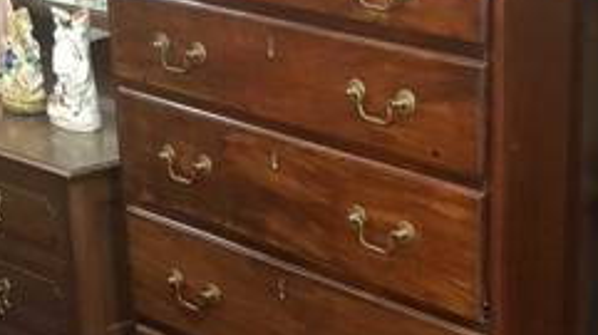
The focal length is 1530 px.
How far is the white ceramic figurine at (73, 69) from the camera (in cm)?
263.9
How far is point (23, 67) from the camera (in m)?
2.76
